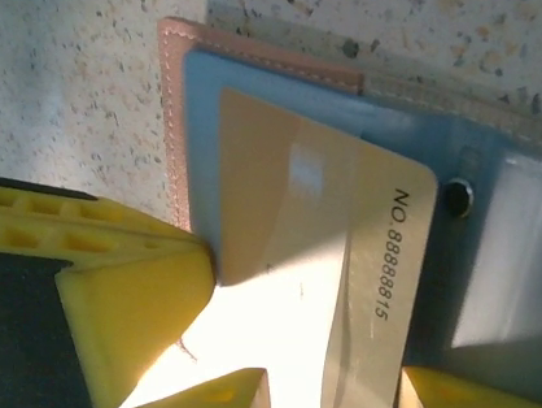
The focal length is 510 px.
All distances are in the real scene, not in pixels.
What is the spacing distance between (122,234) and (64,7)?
0.293 feet

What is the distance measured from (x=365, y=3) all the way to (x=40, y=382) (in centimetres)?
9.4

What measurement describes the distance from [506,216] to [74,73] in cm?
15.1

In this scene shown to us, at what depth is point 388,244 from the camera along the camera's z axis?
0.084 metres

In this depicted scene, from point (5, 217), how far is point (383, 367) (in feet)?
0.281

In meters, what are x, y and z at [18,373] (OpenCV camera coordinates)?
(-0.048, 0.032, 0.101)

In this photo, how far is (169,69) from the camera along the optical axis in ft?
0.441

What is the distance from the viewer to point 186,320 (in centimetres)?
12.3

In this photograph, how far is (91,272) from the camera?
101 mm

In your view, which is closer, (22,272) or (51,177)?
(22,272)

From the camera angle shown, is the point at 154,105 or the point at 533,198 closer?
the point at 533,198

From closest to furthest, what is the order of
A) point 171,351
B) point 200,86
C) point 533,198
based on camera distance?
point 533,198, point 200,86, point 171,351

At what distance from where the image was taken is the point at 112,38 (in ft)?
0.500

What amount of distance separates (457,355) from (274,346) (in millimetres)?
49

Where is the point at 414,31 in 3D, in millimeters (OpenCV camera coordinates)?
(24, -29, 82)

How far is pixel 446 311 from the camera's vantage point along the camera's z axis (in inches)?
3.26

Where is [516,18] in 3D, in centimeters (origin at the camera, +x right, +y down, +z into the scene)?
(3.5, -2.7, 7.0)

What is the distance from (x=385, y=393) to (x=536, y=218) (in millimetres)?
46

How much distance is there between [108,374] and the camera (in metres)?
0.107

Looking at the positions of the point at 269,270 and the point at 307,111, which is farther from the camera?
the point at 269,270

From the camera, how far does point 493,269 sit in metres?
0.074

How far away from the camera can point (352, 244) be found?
91 mm

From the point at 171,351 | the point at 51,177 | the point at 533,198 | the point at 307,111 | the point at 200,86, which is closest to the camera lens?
the point at 533,198
